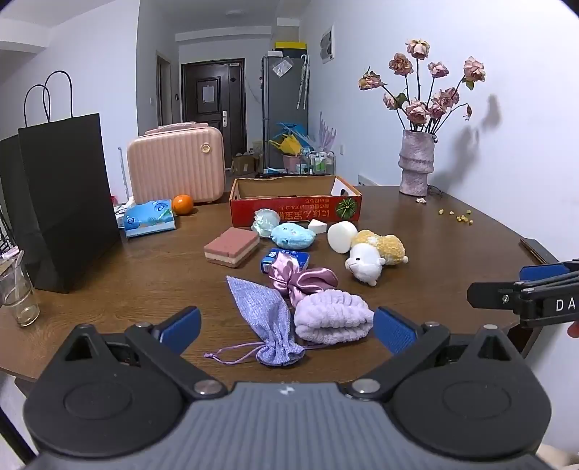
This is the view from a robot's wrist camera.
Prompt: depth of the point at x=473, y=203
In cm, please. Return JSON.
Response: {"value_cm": 84.8}

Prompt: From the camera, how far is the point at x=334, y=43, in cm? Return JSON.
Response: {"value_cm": 194.2}

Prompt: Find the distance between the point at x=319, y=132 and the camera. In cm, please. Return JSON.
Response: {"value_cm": 278.4}

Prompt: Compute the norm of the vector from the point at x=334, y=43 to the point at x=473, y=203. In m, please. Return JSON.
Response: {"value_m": 2.000}

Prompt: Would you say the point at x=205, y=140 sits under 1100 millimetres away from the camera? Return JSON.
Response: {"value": true}

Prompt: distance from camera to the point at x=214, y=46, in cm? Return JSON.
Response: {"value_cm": 382.7}

